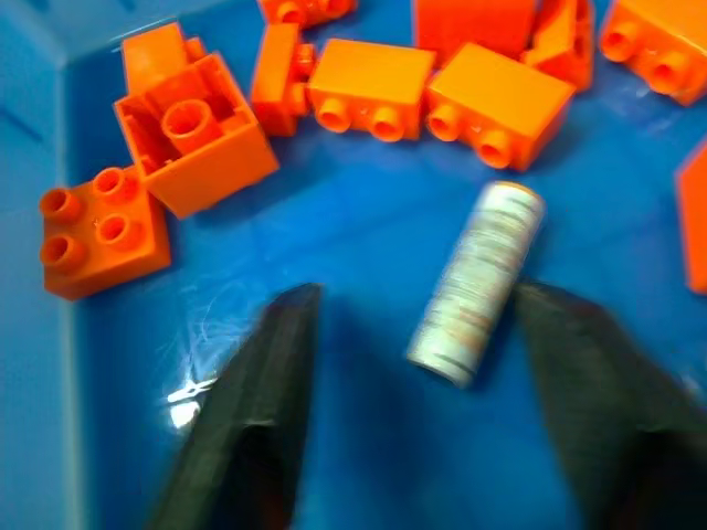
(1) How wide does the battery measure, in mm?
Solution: 15 millimeters
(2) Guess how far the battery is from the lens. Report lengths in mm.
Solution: 96 millimeters
